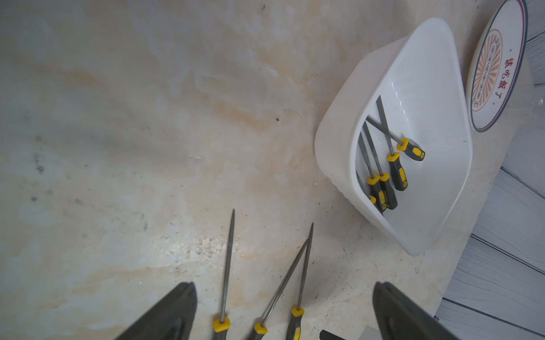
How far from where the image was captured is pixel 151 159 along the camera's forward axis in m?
0.139

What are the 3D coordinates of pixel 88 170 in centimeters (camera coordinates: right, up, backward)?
(-12.3, 0.4, -12.4)

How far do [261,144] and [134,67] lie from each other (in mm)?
103

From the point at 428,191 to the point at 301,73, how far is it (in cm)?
26.1

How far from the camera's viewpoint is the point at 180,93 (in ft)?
0.451

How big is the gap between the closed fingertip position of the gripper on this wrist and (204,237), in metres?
0.102

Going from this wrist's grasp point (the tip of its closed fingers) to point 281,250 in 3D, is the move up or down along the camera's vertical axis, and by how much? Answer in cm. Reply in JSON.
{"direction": "down", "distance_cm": 2.9}

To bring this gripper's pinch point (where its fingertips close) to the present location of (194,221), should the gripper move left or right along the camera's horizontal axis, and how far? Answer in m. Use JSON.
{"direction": "left", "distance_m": 0.072}

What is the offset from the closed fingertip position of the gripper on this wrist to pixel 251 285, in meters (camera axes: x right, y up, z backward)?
(-0.028, -0.063, -0.118)

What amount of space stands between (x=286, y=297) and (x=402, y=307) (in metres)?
0.207

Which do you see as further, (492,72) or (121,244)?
(492,72)

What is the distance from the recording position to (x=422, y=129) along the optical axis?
26.7 centimetres

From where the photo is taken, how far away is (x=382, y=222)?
189 millimetres

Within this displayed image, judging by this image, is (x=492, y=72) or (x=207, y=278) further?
(x=492, y=72)

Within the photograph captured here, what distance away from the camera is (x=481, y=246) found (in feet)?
1.881

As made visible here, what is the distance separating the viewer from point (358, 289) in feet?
1.077

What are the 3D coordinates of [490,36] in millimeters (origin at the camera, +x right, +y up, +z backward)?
(351, 218, -312)

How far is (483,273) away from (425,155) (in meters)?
0.561

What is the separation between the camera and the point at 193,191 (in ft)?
0.520

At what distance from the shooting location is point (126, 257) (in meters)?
0.147

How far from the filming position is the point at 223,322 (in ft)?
0.654

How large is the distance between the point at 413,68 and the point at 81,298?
1.163 ft

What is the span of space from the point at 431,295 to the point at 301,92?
683mm

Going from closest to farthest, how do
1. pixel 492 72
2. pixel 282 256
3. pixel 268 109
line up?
1. pixel 268 109
2. pixel 282 256
3. pixel 492 72

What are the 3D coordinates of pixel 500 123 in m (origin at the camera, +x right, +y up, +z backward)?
(0.539, 0.123, -0.458)

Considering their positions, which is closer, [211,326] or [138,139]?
[138,139]

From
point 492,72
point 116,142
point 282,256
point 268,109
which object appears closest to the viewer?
point 116,142
